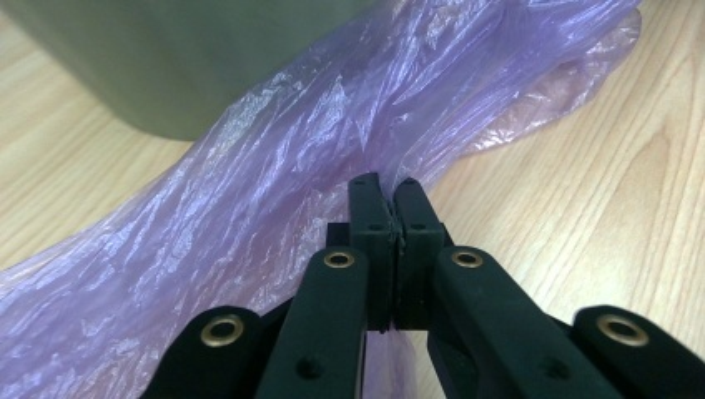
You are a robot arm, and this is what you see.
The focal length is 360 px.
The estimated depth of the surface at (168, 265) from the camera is 10.6 centimeters.
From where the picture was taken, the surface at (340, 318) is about 5.8 centimeters away.
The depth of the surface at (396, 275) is 8.3 centimeters.
